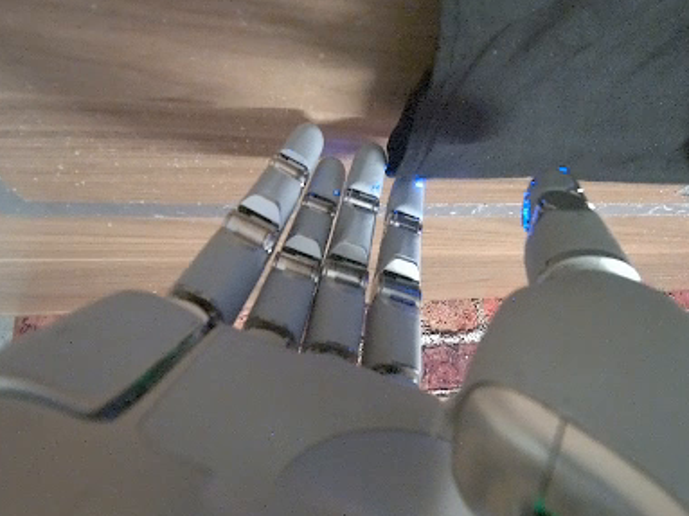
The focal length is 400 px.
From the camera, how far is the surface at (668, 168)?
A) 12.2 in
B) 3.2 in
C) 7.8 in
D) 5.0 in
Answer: C
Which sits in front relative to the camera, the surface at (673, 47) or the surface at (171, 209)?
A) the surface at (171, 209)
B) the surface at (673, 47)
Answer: B
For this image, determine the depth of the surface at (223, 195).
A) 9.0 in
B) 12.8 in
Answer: A
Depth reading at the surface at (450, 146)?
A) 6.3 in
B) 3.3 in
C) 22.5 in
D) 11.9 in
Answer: A
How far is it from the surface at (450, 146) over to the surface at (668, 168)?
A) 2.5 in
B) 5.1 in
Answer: B
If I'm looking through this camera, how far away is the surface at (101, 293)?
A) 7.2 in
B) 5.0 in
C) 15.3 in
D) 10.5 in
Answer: C
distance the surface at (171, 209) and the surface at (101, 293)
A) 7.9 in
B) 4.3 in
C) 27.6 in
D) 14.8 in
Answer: A
